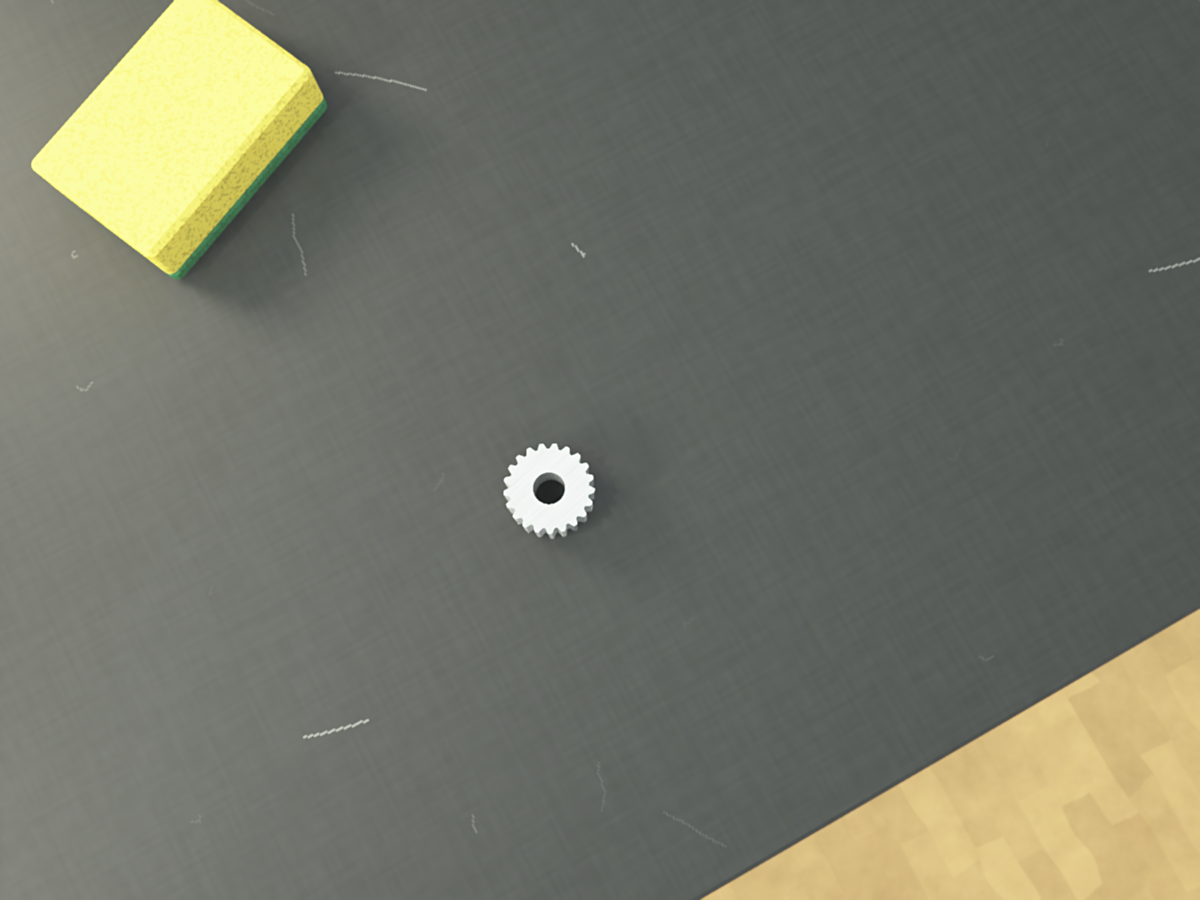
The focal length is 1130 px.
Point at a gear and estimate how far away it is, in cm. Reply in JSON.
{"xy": [542, 472], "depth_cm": 38.8}
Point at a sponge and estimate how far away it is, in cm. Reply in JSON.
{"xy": [183, 132], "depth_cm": 39.8}
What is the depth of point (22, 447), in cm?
40.9
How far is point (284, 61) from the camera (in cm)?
40.2
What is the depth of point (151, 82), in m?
0.401
